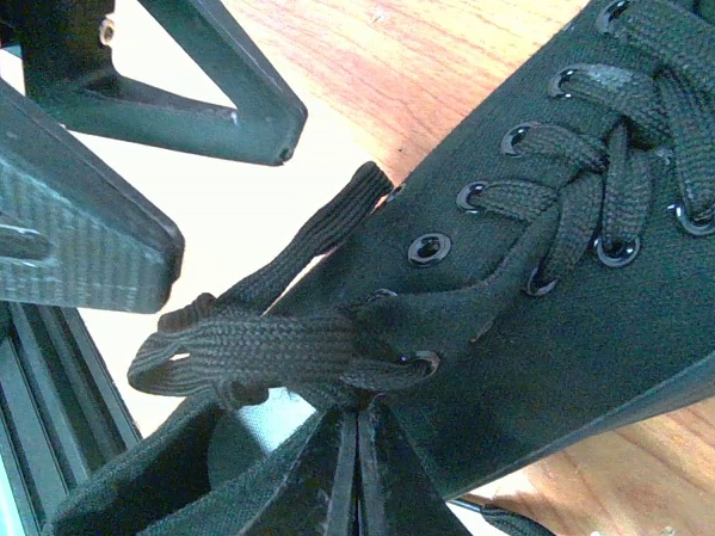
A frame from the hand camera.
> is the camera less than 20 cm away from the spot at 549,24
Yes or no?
Yes.
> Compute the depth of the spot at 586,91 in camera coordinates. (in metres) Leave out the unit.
0.096
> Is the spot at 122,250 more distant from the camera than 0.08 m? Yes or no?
No.
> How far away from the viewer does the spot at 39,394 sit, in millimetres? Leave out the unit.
257
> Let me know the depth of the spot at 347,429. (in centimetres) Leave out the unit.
7.9
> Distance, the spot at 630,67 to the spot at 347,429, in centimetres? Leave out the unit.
9.0
